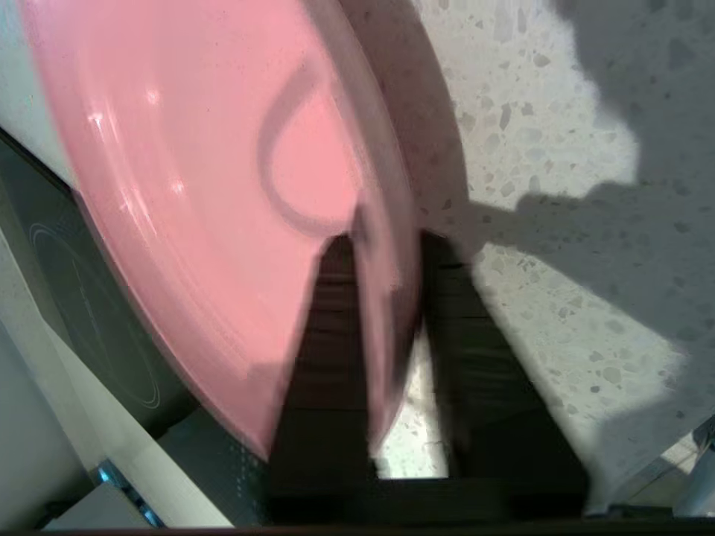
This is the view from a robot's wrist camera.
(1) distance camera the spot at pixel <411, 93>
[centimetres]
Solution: about 12.2 centimetres
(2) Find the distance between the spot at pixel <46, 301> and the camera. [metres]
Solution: about 0.514 metres
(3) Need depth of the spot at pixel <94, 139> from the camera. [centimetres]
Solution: about 21.8 centimetres
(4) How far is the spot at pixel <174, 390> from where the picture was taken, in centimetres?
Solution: about 36.5 centimetres
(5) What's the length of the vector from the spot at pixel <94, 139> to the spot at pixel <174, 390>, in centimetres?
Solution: about 21.3 centimetres
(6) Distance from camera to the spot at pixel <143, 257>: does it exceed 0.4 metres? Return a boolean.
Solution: false
